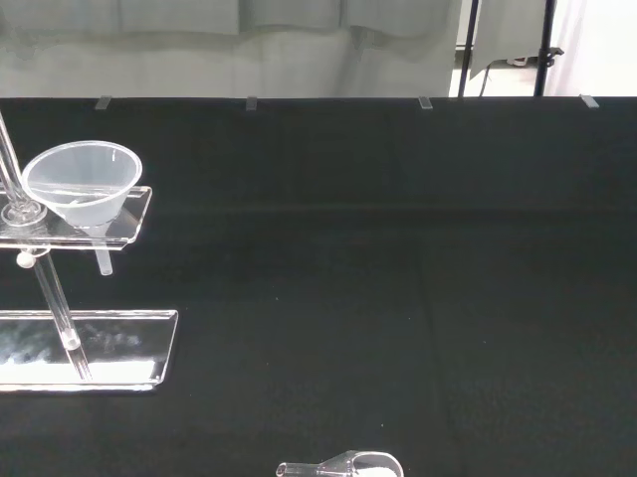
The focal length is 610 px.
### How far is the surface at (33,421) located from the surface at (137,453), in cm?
10.6cm

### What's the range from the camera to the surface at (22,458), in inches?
20.9in

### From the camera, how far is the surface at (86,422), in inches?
22.0in

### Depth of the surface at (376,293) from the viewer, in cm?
69.4cm

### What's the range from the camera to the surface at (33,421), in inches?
22.0in

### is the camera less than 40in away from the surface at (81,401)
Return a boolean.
true

